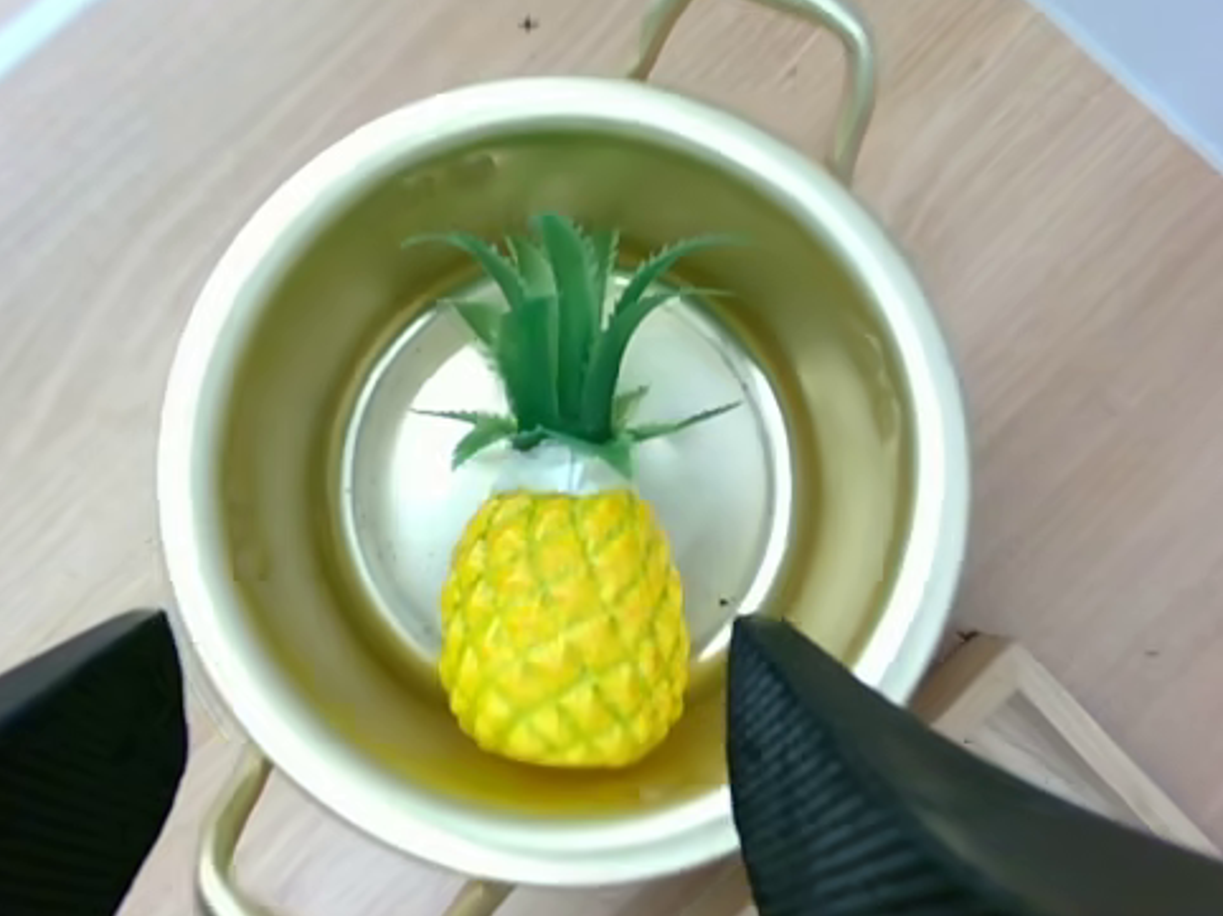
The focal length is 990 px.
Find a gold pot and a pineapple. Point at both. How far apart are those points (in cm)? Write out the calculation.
Gold pot: at (313, 506), depth: about 25.0 cm
Pineapple: at (562, 605), depth: about 20.9 cm
Offset in the image plane: about 6.5 cm
Depth offset = 25.0 - 20.9 = 4.1 cm
Distance = sqrt(offset in the image plane^2 + depth offset^2) = sqrt(6.5^2 + 4.1^2) = 7.7 cm
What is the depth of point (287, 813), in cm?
25.6
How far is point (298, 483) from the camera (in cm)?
24.4
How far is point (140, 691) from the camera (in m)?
0.106
